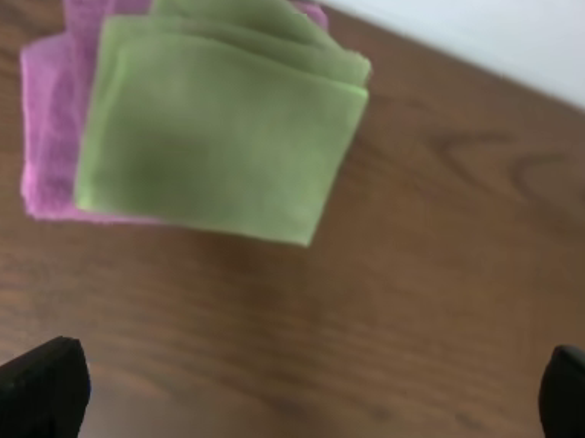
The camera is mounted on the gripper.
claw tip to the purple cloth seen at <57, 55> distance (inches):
12
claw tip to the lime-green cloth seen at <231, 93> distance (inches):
8
